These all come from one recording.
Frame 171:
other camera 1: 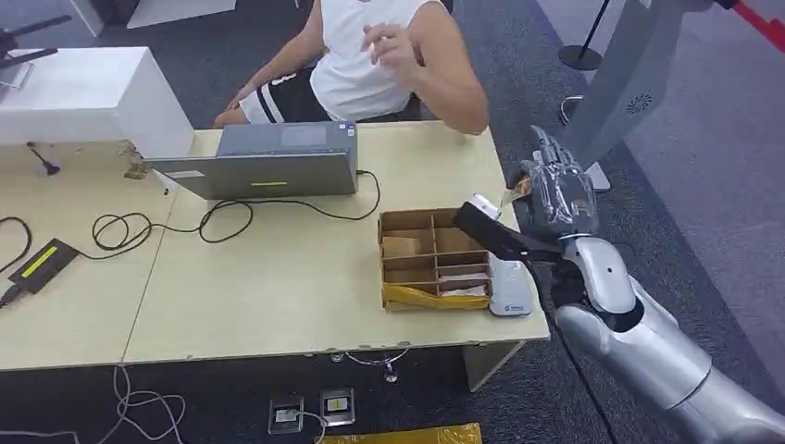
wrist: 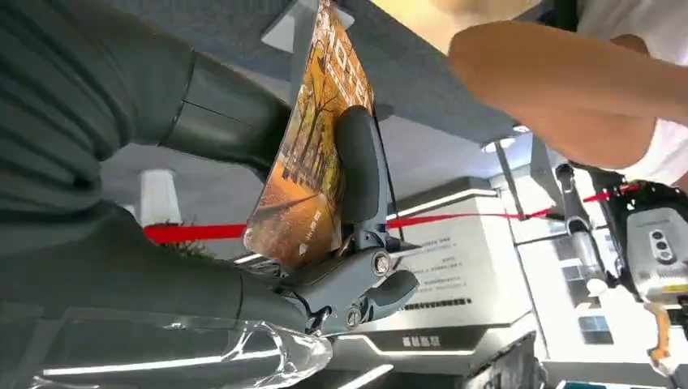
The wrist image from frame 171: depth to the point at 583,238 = 1.66 m
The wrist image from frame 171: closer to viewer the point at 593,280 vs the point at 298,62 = The point at 298,62
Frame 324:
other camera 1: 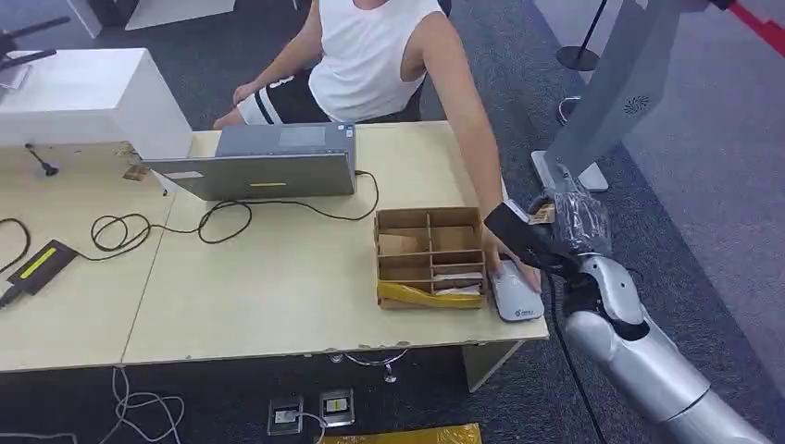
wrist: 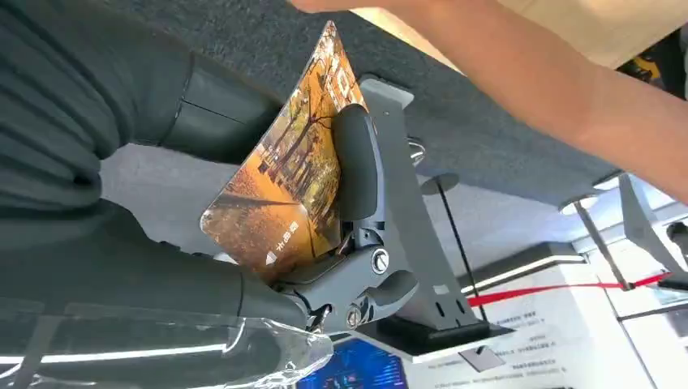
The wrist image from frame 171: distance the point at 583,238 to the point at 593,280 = 0.20 m
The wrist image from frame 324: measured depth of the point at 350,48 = 1.30 m
